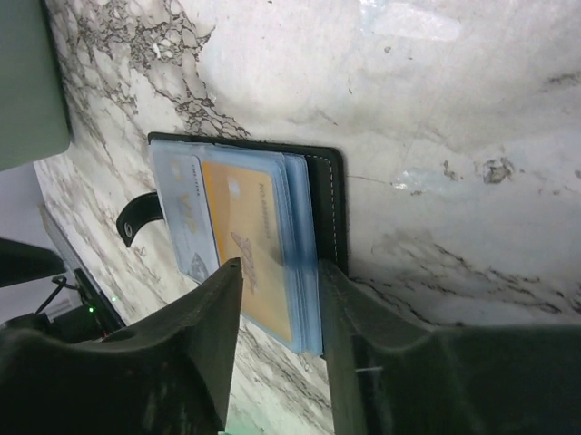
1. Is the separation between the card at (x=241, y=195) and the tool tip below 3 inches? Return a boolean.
true
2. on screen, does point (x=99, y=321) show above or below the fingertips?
below
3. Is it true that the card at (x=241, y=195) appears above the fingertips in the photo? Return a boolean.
true
